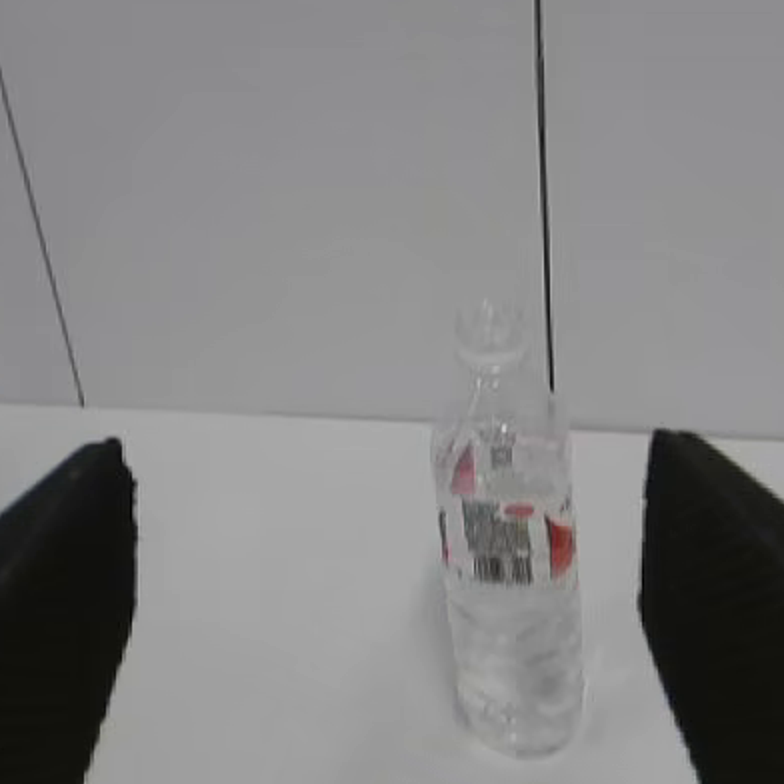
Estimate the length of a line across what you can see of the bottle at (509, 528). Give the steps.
Physical size ≈ 5.5 cm
Opposite edges: (438, 534), (574, 524)
Apparent size = √((574 − 438)² + (534 − 524)²) = 136 px
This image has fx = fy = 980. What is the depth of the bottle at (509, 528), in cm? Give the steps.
Depth = focal length × physical size ÷ apparent size = 980 × 5.5 ÷ 136 = 39.6 cm
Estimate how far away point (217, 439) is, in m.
0.708
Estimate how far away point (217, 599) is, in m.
0.567
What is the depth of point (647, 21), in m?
0.540
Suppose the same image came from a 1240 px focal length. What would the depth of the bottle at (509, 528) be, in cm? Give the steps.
Depth = focal length × physical size ÷ apparent size = 1240 × 5.5 ÷ 136 = 50.1 cm
